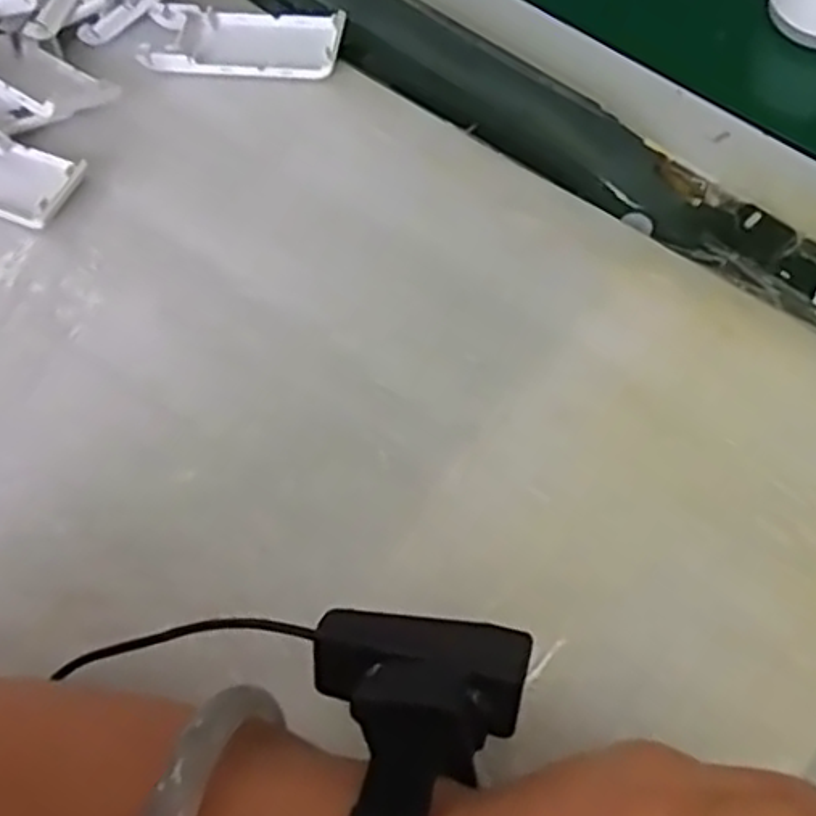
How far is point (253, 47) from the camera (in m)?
0.491
